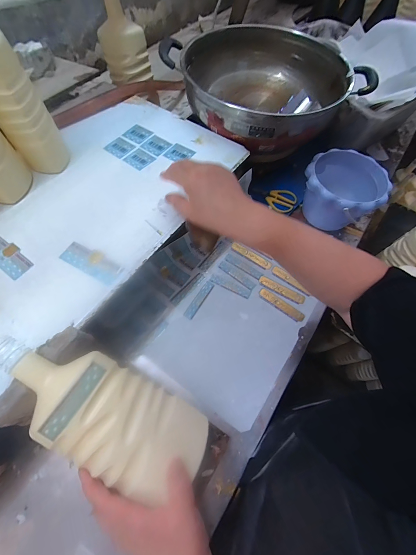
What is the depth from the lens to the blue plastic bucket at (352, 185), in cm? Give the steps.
Edge pixels: (304, 190), (391, 190)
Physical size across the view ≈ 18.6 cm
Size in pixels = 391 - 304 = 87 px
Focal length ≈ 250 px
Distance = focal length * physical size / size in pixels = 250 * 18.6 / 87 = 53.4 cm
